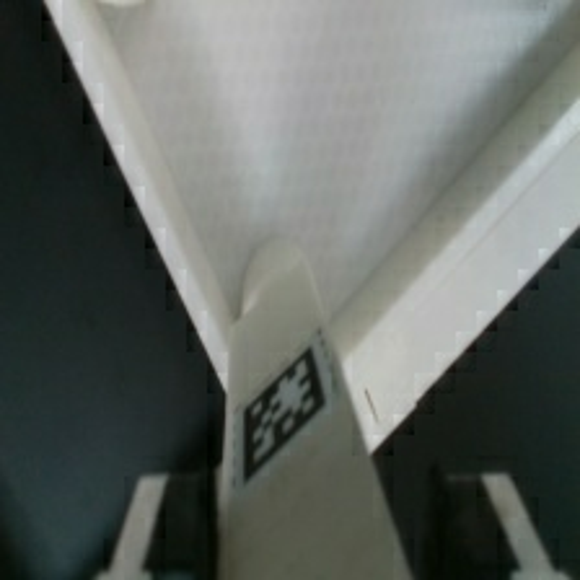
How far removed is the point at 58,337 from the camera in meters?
0.180

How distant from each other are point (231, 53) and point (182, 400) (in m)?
0.091

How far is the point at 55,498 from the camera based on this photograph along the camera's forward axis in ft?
0.637

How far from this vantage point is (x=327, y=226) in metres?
0.180

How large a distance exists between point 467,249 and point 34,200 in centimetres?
17.5

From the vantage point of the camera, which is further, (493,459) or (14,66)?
(493,459)

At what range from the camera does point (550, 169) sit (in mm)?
160

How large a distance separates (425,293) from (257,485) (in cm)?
9.6

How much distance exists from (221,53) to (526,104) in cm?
13.0

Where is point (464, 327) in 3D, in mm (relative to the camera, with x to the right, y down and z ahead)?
(70, 10, 169)

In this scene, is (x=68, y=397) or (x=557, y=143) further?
(x=68, y=397)

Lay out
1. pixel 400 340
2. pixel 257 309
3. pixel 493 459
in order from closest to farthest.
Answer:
pixel 257 309 < pixel 400 340 < pixel 493 459

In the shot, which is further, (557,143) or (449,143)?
(449,143)

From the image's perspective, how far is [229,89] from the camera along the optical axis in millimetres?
165

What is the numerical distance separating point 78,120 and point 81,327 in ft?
0.166

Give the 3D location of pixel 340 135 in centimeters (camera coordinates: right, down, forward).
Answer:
(2.0, -3.6, 17.4)

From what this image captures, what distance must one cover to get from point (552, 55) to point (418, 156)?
0.063 meters

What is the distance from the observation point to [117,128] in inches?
5.38

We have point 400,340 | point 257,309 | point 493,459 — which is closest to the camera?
point 257,309

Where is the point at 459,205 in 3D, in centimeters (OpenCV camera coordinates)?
(6.8, -1.8, 17.0)

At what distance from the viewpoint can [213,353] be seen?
0.157 metres

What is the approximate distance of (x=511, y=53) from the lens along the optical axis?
175mm

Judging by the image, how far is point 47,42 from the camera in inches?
6.22
